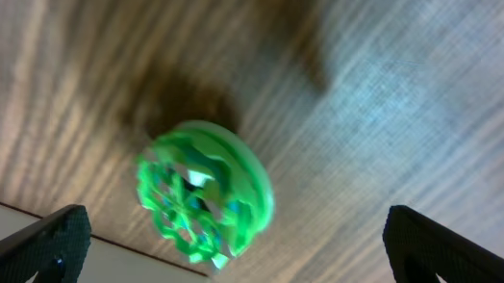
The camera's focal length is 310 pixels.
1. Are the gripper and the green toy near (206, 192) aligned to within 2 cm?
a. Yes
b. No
a. Yes
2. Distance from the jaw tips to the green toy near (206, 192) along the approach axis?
0.007 m
